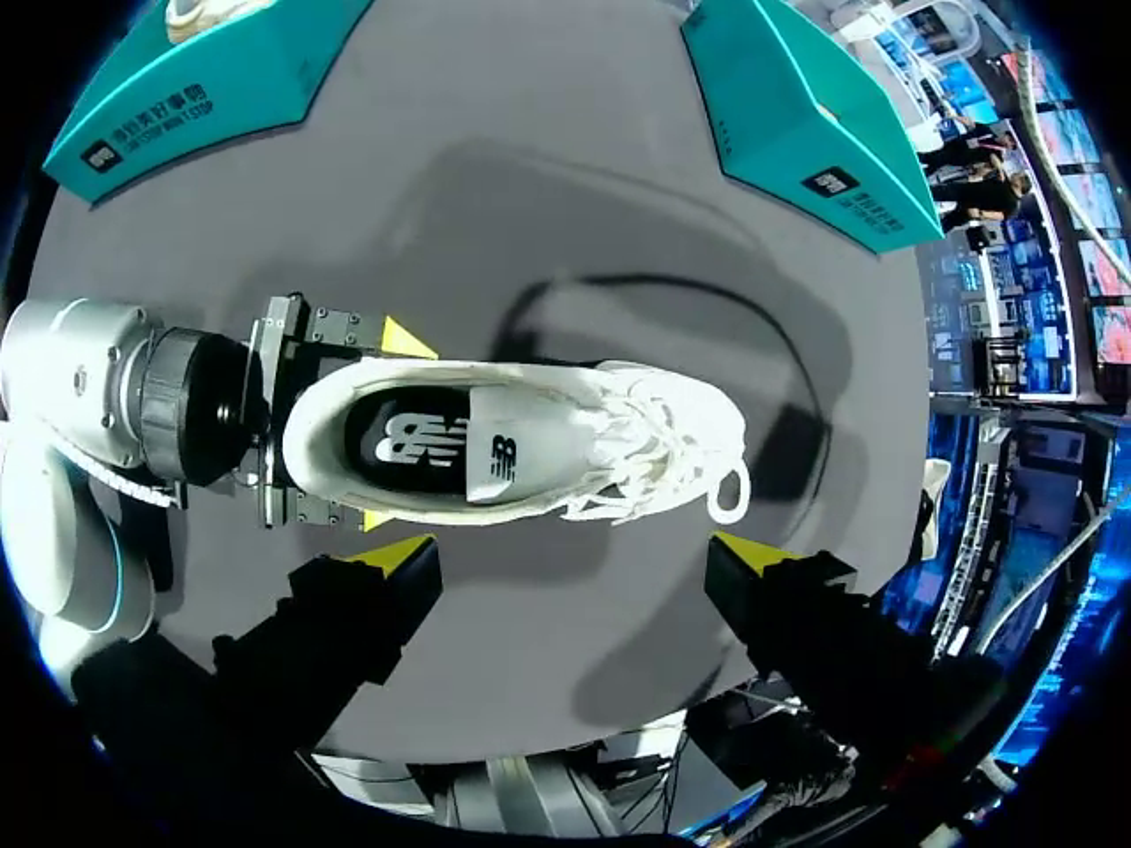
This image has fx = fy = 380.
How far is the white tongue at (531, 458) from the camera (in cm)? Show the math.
Physical size ~ 4.8 cm
Opposite edges: (531, 391), (531, 495)
Size in the image = 495 - 391 = 104 px
Distance from the camera = focal length * physical size / size in the image = 380 * 4.8 / 104 = 17.5 cm
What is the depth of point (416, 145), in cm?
22.3
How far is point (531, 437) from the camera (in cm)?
16.7
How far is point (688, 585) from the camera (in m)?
0.312
